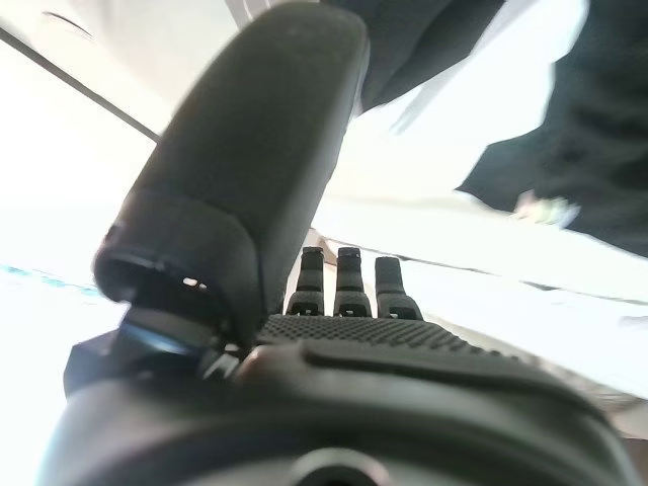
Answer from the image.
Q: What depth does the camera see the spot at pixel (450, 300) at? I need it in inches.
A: 42.3 inches
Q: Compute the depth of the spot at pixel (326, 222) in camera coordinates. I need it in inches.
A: 39.9 inches
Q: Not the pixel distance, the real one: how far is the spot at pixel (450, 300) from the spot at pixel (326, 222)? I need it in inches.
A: 20.3 inches
